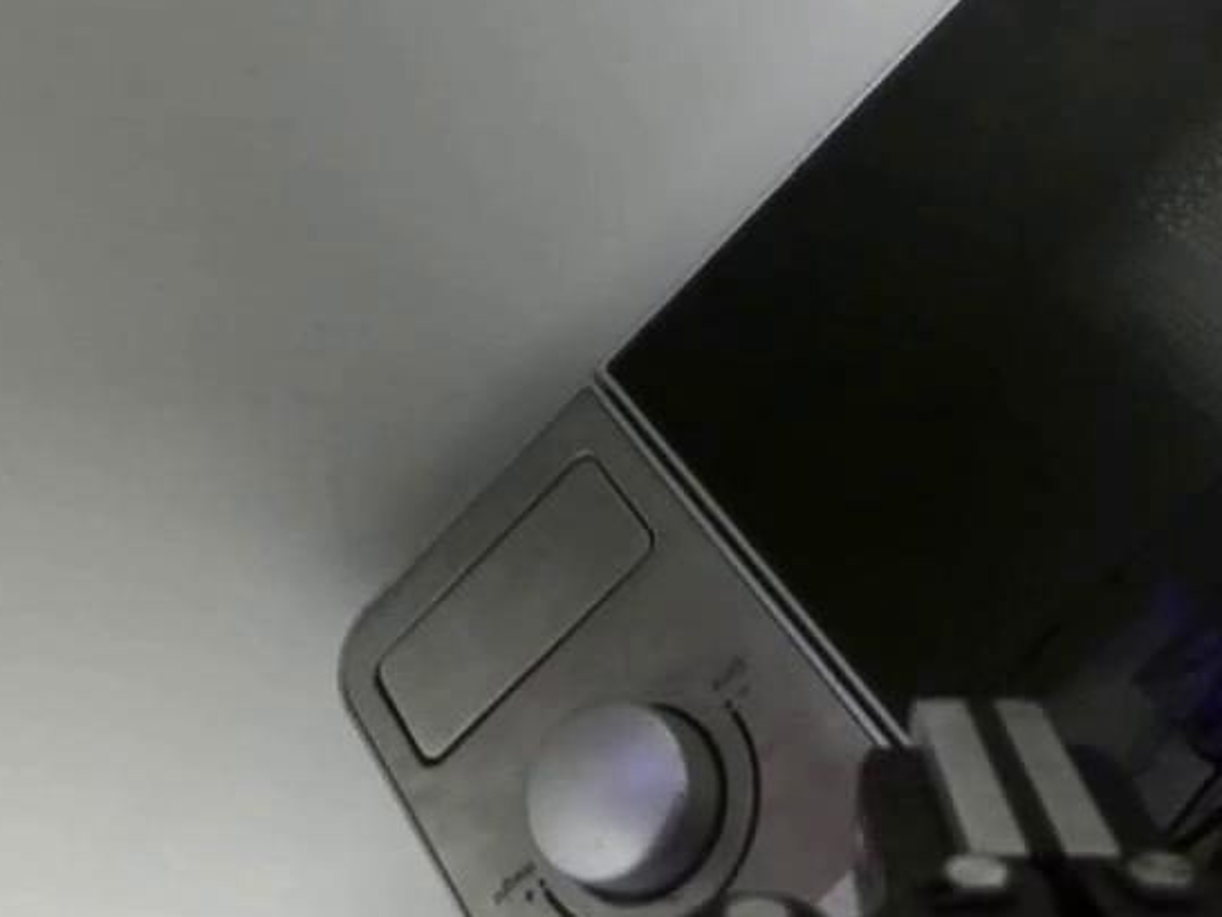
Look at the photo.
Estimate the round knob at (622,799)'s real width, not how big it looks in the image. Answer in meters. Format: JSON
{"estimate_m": 0.031}
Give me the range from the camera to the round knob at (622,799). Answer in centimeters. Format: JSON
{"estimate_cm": 24.3}
